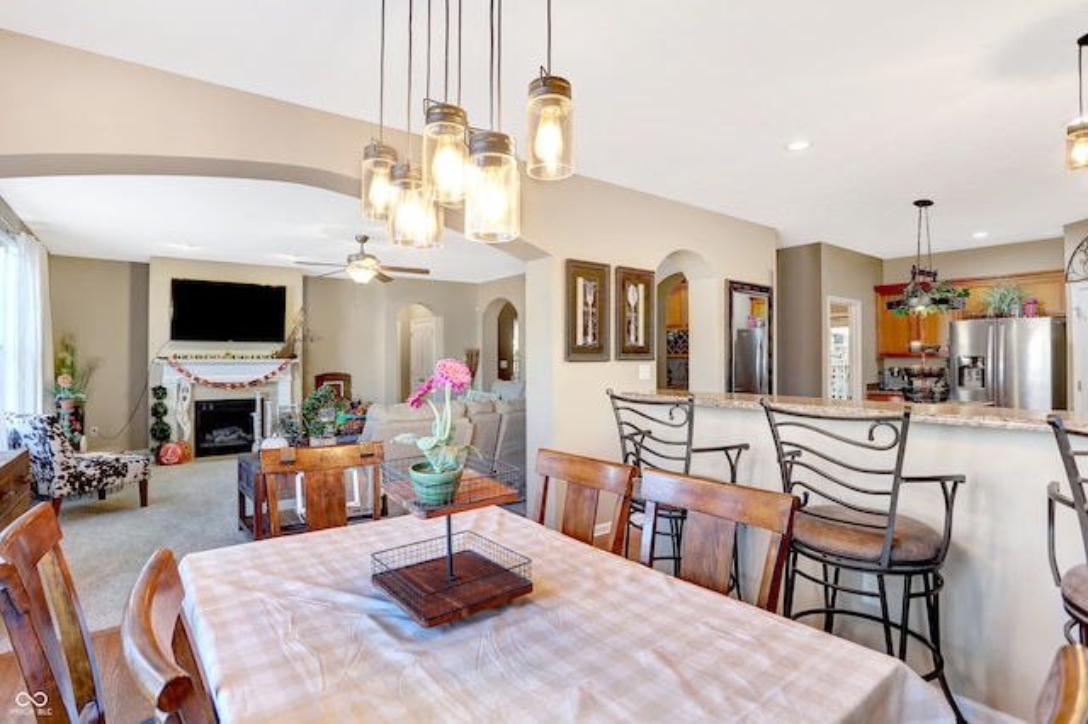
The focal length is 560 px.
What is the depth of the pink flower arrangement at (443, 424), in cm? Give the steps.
Endpoints: (440, 359), (440, 473)
True size: about 27.9 cm
Size in the image = 473 - 359 = 114 px
Distance = focal length * true size / size in the image = 560 * 27.9 / 114 = 137.1 cm
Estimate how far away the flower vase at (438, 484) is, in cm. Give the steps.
Endpoints: (408, 473), (462, 473)
True size: about 12.4 cm
Size in the image = 462 - 408 = 54 px
Distance = focal length * true size / size in the image = 560 * 12.4 / 54 = 128.6 cm
